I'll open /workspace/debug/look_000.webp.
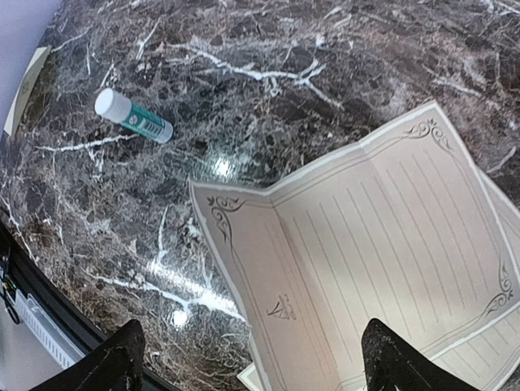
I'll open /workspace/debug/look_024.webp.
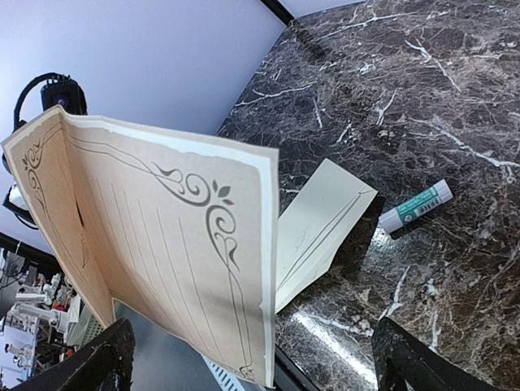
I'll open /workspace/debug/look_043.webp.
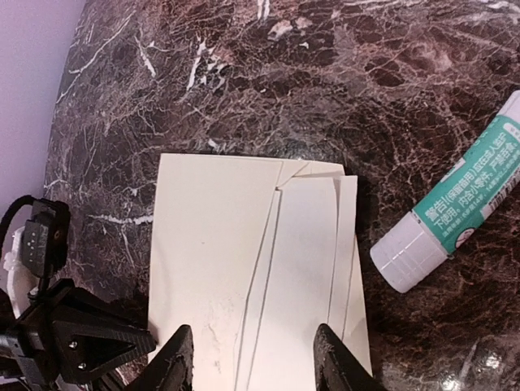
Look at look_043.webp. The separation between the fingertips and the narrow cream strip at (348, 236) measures 0.060 m.
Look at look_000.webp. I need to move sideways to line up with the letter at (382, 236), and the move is 0.099 m right.
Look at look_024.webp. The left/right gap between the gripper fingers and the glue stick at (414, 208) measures 0.175 m right.
